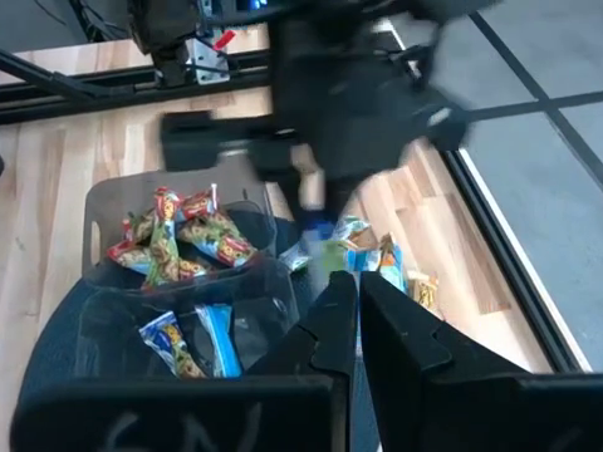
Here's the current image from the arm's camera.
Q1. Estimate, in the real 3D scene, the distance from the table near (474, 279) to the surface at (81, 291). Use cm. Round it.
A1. 46 centimeters

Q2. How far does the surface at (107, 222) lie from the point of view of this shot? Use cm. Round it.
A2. 49 centimeters

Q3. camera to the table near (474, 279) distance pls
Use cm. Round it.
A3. 48 centimeters

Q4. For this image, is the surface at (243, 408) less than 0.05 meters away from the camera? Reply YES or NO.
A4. YES

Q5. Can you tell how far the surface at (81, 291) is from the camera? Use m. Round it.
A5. 0.49 meters

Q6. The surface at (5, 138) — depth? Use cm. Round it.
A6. 63 centimeters

